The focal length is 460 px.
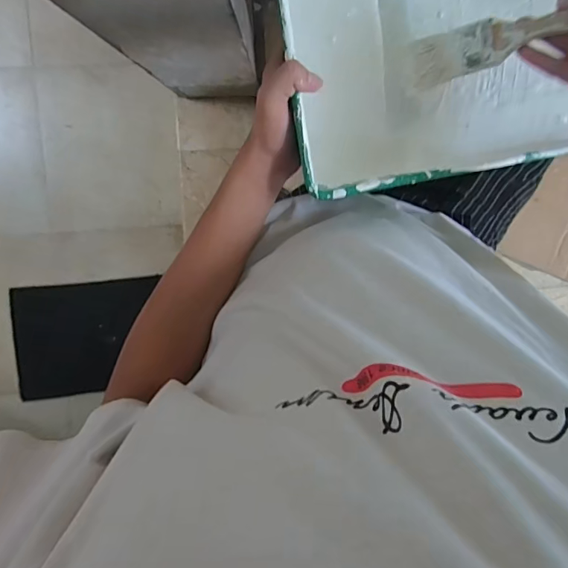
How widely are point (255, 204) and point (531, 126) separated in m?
0.26

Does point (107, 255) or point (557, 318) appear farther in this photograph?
point (107, 255)

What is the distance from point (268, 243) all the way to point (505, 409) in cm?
26.6

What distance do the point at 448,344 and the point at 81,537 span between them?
0.19m

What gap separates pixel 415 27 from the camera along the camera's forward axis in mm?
375

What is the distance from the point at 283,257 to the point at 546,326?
194 mm

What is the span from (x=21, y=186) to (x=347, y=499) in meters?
1.99

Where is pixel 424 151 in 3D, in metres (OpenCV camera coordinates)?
(0.133, -0.124, 0.406)

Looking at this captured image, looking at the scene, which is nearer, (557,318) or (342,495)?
(342,495)

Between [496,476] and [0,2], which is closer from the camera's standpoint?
[496,476]

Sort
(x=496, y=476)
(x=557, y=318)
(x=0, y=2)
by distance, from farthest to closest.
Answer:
1. (x=0, y=2)
2. (x=557, y=318)
3. (x=496, y=476)

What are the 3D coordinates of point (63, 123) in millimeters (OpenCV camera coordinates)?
(-803, -600, 1730)

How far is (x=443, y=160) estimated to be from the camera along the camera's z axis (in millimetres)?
405

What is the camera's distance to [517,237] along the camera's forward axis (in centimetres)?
105.8

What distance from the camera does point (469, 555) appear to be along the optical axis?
151 millimetres

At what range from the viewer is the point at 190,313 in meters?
0.39

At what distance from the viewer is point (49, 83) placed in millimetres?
1656

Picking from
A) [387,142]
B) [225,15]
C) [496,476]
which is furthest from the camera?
[225,15]

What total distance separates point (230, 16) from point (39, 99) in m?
1.33

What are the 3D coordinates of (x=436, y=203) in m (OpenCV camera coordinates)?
(0.167, -0.088, 0.478)

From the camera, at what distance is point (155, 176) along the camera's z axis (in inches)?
72.46

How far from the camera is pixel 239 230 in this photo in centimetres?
39.2

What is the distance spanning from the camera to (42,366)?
1936 mm
